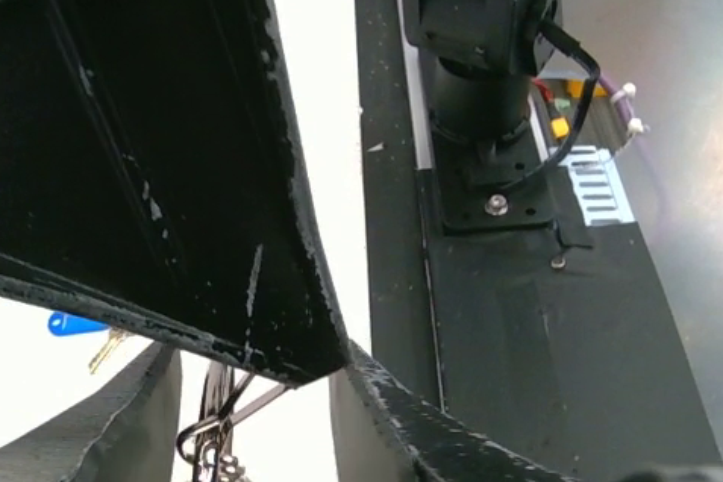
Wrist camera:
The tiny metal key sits 28.4 centimeters from the gripper's fingertips.
